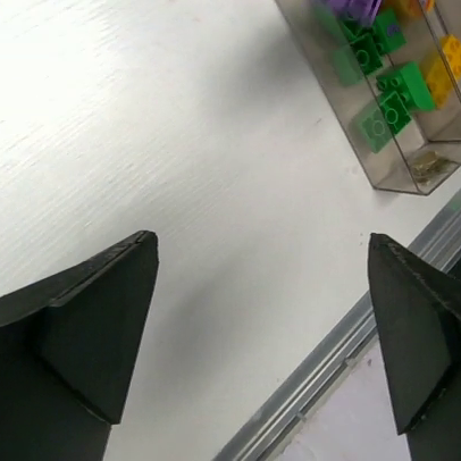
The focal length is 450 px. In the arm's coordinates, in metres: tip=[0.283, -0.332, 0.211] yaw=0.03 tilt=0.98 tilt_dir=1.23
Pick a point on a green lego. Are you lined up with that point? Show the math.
Green lego: at (404, 80)
Where the gripper would land if lowered vertically: (144, 214)
Gap right in the image ≈ 0.207 m
Gap up in the image ≈ 0.112 m
Image right, in the arm's axes = (cos(yaw), sin(yaw)) = (cos(0.03), sin(0.03)) = (1.000, 0.030)
Image up, in the arm's axes = (-sin(yaw), cos(yaw)) = (-0.030, 1.000)
Move = gap right · image right + gap up · image up = 0.207 · (1.000, 0.030) + 0.112 · (-0.030, 1.000) = (0.204, 0.118) m
Goal = tip + move = (0.283, -0.332) + (0.204, 0.118) = (0.487, -0.214) m
Distance to move = √(0.204² + 0.118²) = 0.236 m
Lined up (within 0.02 m)? 0.236 ≥ 0.02, so no
